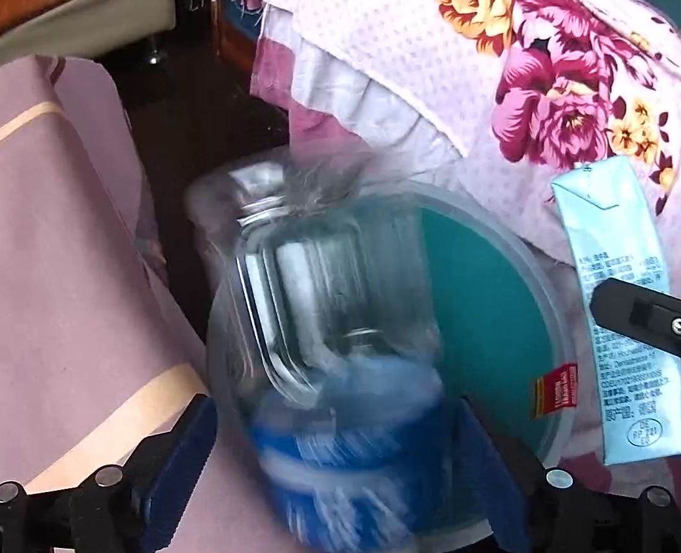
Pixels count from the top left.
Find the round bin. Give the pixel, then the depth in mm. (559, 336), 228 mm
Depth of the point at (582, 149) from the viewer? 237 mm
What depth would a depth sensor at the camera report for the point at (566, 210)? 134 mm
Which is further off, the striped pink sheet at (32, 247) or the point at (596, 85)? the point at (596, 85)
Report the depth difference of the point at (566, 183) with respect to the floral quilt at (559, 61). -87 mm
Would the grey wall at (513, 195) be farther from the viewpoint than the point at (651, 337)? not in frame
